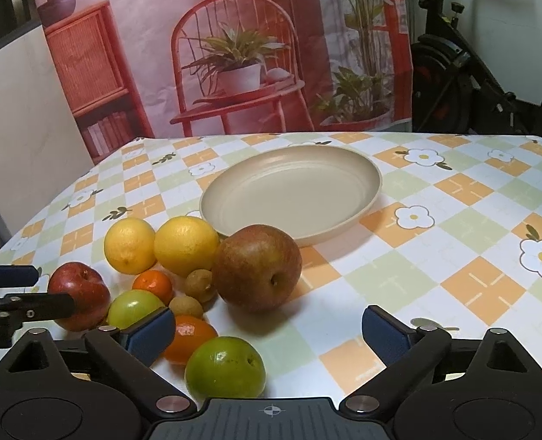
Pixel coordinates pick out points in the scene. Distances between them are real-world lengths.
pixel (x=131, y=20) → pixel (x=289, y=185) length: 76.0 centimetres
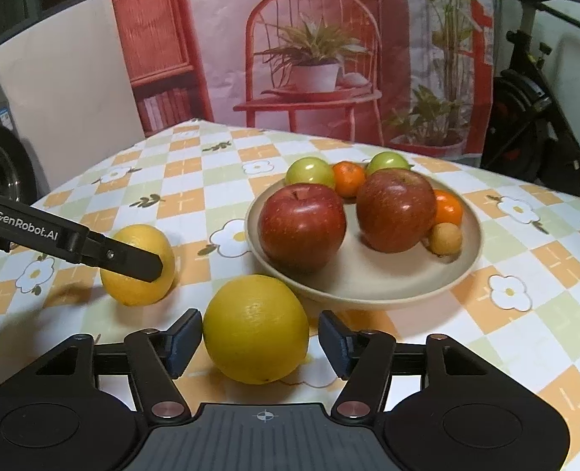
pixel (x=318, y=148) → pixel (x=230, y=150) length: 13.4 centimetres
